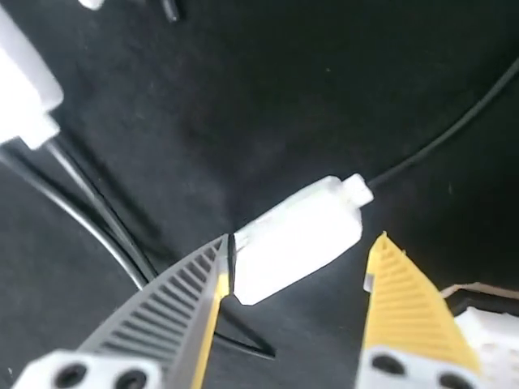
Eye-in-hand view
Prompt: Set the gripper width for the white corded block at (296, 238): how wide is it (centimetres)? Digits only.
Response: 2.7

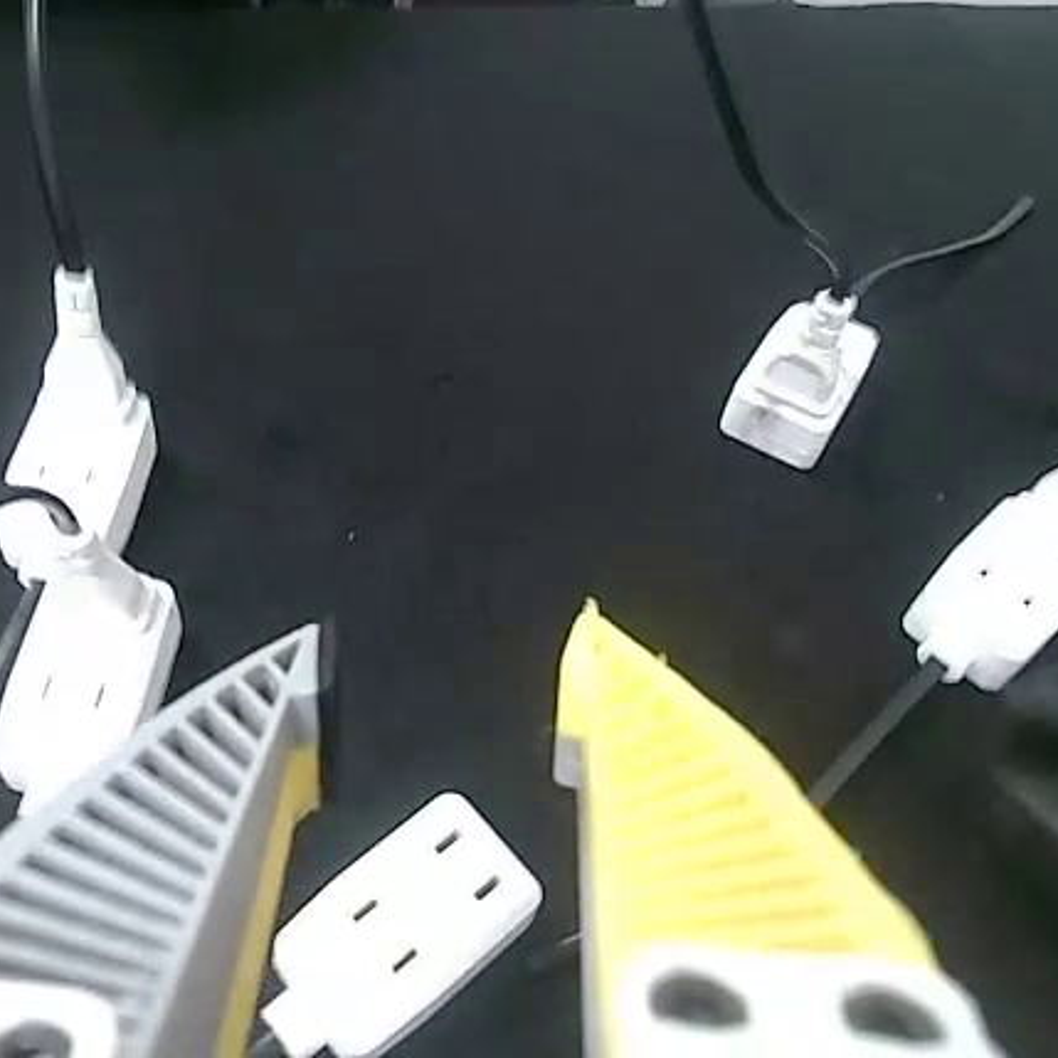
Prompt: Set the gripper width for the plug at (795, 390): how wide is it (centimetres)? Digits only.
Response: 3.0

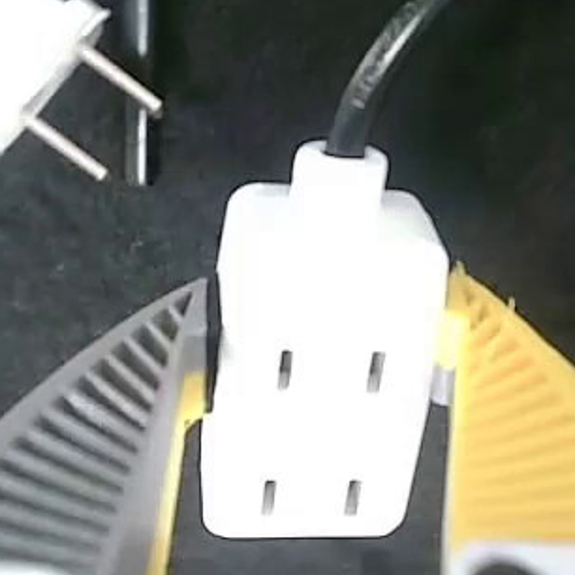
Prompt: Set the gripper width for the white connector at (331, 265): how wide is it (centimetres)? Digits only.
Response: 3.0

